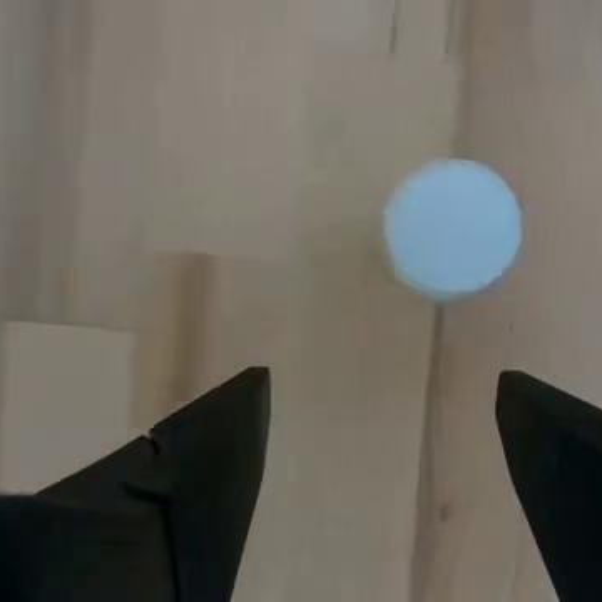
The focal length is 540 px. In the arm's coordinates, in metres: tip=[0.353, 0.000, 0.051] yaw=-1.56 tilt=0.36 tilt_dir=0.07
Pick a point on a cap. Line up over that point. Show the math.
Cap: at (452, 226)
Where the gripper would land: (382, 368)
Error right in the image ≈ 0.012 m
Error up in the image ≈ 0.035 m
Image right, in the arm's axes = (cos(yaw), sin(yaw)) = (cos(-1.56), sin(-1.56)) = (0.011, -1.000)
Image up, in the arm's axes = (-sin(yaw), cos(yaw)) = (1.000, 0.011)
Move = error right × image right + error up × image up = 0.012 × (0.011, -1.000) + 0.035 × (1.000, 0.011) = (0.035, -0.012) m
Goal = tip + move = (0.353, 0.000) + (0.035, -0.012) = (0.388, -0.012) m
Distance to move = √(0.035² + (-0.012)²) = 0.037 m
Lined up before the move (within 0.02 m)? 0.037 ≥ 0.02, so no
